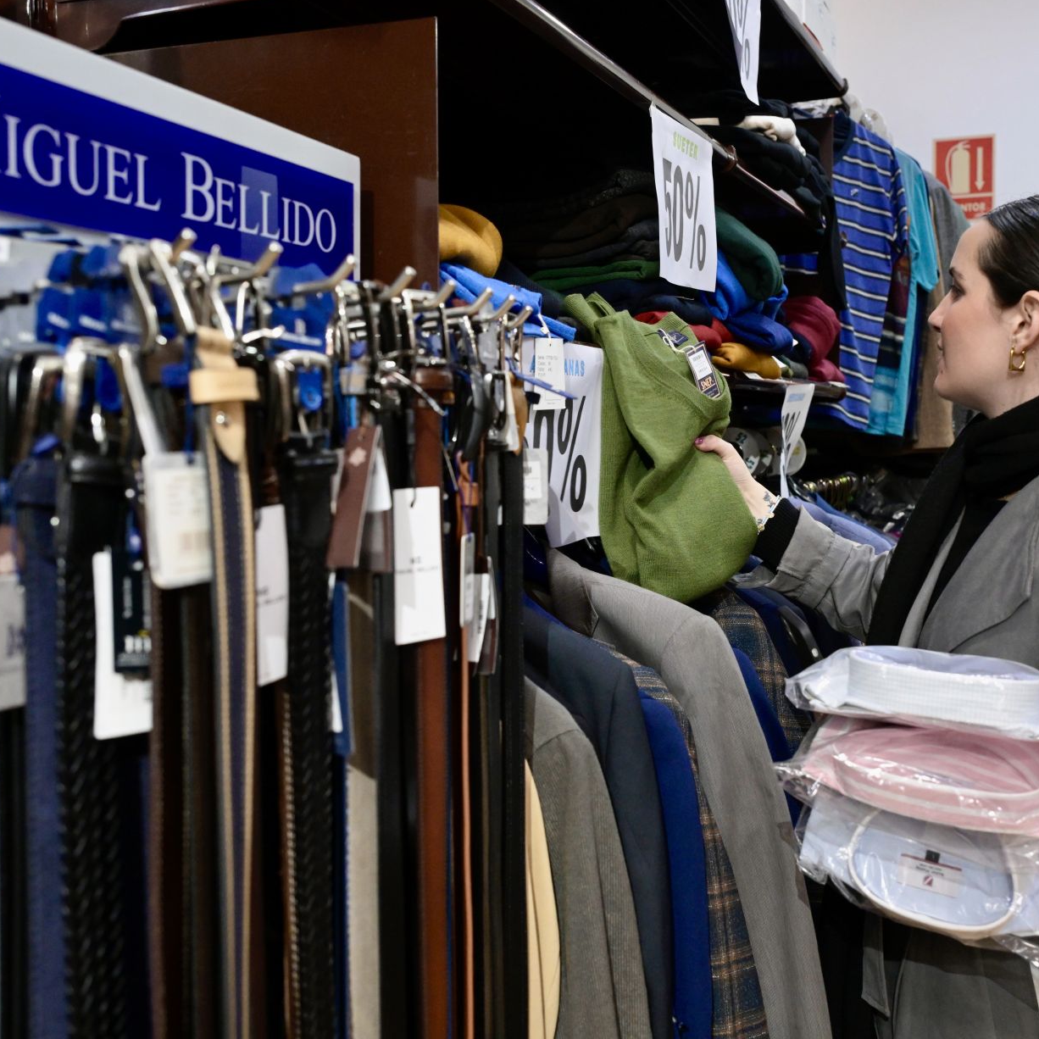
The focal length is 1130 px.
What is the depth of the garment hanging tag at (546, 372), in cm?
134.3
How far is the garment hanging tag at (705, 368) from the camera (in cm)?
165.6
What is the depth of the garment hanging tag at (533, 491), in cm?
112.9
